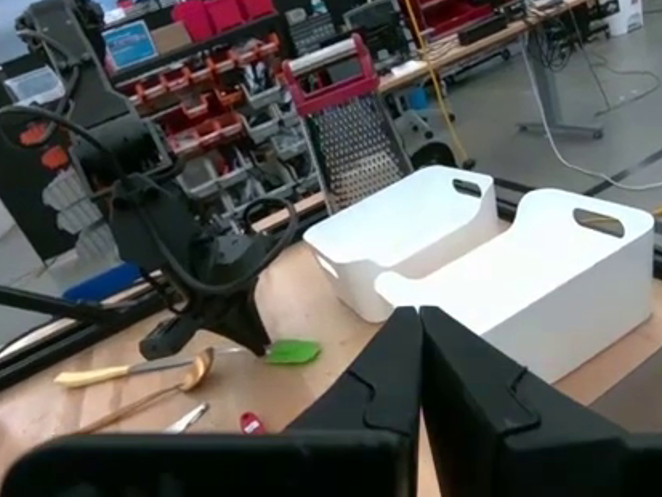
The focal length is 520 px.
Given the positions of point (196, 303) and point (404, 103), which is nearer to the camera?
point (196, 303)

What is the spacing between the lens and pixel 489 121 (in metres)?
3.971

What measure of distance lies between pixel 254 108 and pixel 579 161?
1.771 m

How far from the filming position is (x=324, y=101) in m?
0.675

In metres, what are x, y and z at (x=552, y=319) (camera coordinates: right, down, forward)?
(0.153, 0.049, 0.349)

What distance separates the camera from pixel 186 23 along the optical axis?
2.226 meters

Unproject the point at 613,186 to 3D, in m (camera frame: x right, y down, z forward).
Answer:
(1.358, -0.297, 2.395)

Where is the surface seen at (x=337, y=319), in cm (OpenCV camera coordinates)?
(0.8, 7.8, 57.4)

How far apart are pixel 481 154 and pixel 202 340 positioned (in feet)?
10.130

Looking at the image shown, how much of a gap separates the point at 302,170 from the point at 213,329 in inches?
79.79

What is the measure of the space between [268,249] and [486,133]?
3.544 metres

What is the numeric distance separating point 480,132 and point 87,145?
3.688 meters

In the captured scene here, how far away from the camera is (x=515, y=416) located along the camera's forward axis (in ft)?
0.195

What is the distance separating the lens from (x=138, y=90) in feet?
7.393

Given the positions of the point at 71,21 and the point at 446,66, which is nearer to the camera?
the point at 71,21

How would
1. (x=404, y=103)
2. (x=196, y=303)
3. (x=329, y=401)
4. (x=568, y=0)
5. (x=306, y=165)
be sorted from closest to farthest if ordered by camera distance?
(x=329, y=401) → (x=196, y=303) → (x=306, y=165) → (x=568, y=0) → (x=404, y=103)

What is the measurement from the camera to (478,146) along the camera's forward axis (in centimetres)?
355.8

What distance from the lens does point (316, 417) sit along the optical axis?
0.206ft

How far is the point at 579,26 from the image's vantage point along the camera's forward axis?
11.616 ft

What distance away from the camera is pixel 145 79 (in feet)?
7.463

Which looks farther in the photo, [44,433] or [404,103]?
[404,103]

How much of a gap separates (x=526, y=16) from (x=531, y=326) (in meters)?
2.995

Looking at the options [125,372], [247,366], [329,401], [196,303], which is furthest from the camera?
[125,372]
